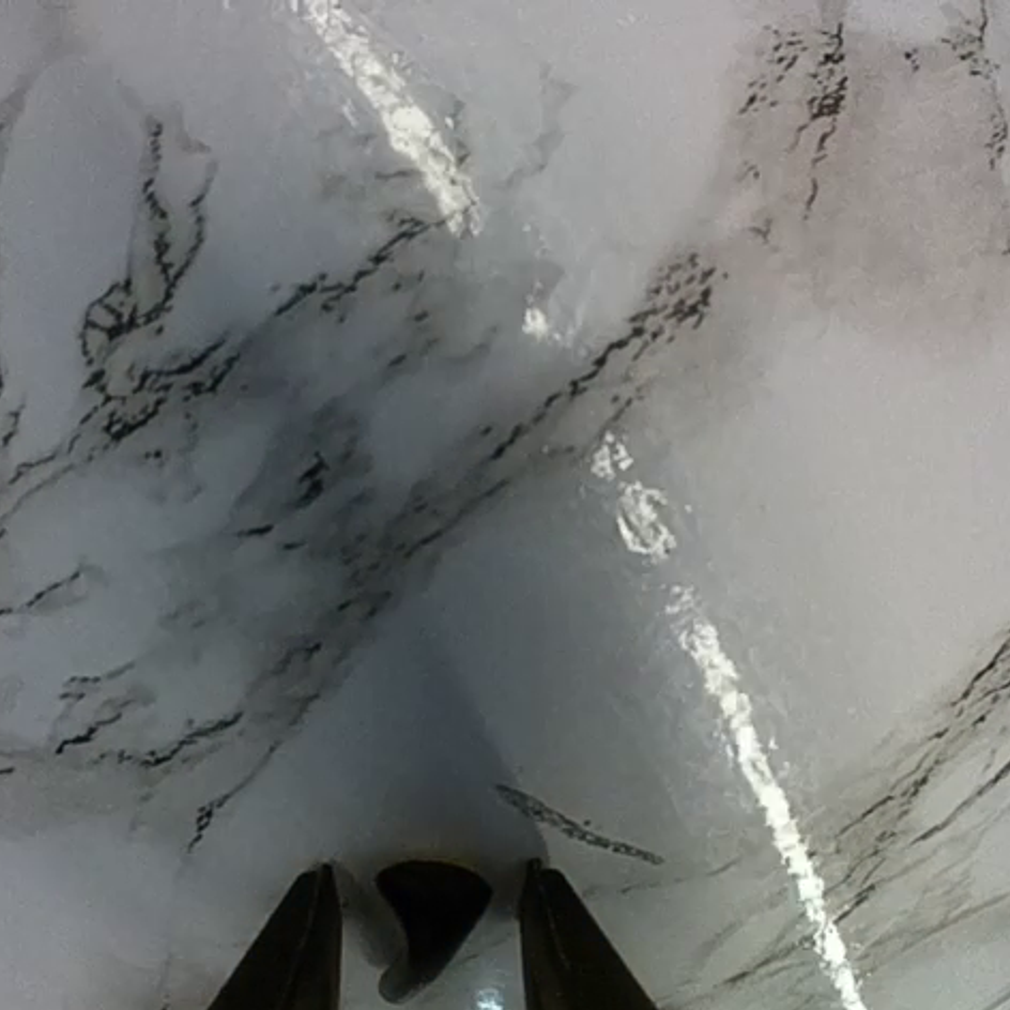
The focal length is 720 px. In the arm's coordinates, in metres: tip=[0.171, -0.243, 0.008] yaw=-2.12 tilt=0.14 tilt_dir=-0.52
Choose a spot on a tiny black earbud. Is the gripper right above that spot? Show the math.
Tiny black earbud: at (429, 925)
Spot straight below the gripper: (431, 904)
Offset right in the picture ~ 0.000 m
Offset up in the picture ~ -0.004 m
Picture right, in the arm's axes = (cos(yaw), sin(yaw)) = (cos(-2.12), sin(-2.12)) = (-0.522, -0.853)
Picture up, in the arm's axes = (-sin(yaw), cos(yaw)) = (0.853, -0.522)
Move = offset right * picture right + offset up * picture up = 0.000 * (-0.522, -0.853) + (-0.004) * (0.853, -0.522) = (-0.003, 0.002) m
Goal = tip + move = (0.171, -0.243) + (-0.003, 0.002) = (0.168, -0.241) m
Length of the move = sqrt((-0.003)**2 + 0.002**2) = 0.004 m
Lined up (within 0.02 m)? 0.004 < 0.02, so yes
